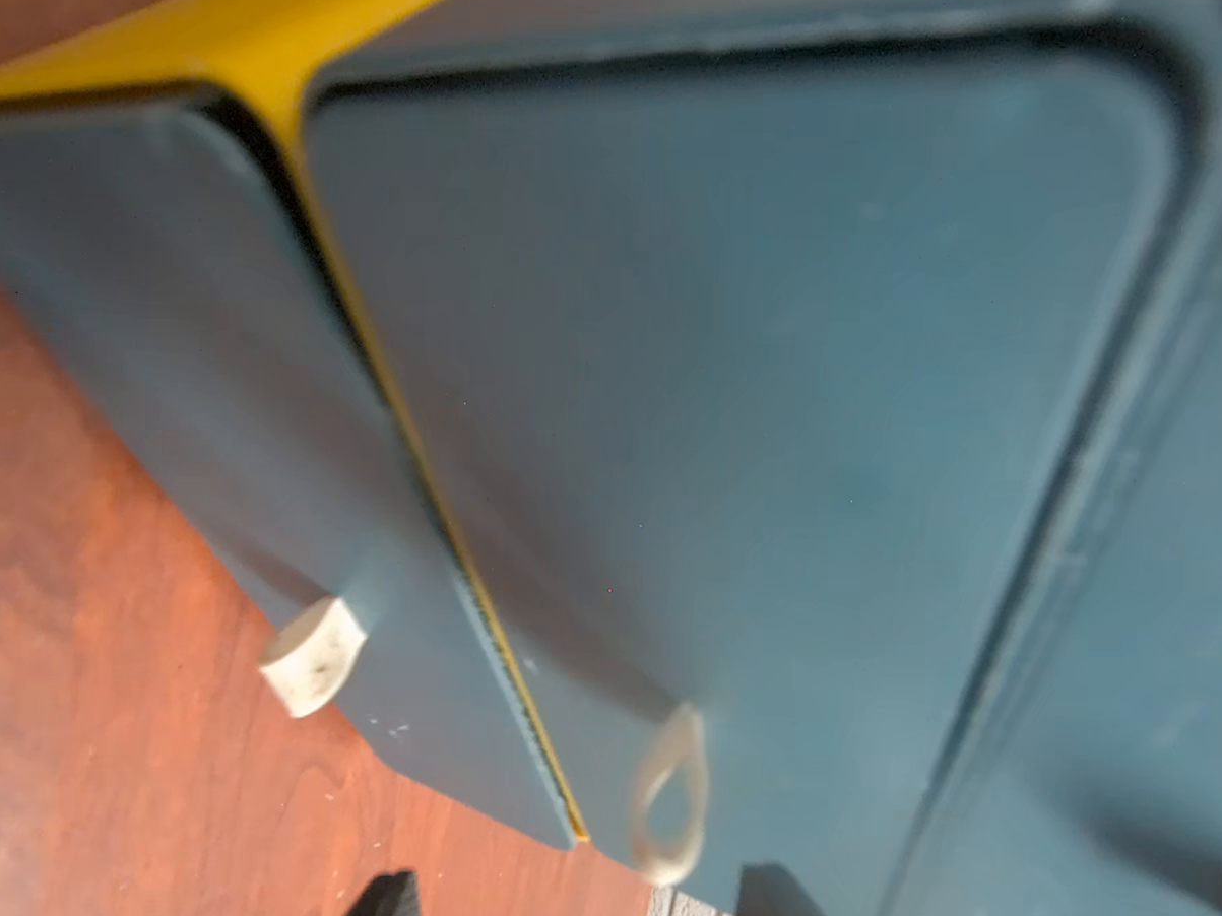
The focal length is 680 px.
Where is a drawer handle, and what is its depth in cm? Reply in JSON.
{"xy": [664, 860], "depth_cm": 10.8}
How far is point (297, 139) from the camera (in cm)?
6.7
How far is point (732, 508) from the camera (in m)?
0.074
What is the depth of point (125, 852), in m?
0.148
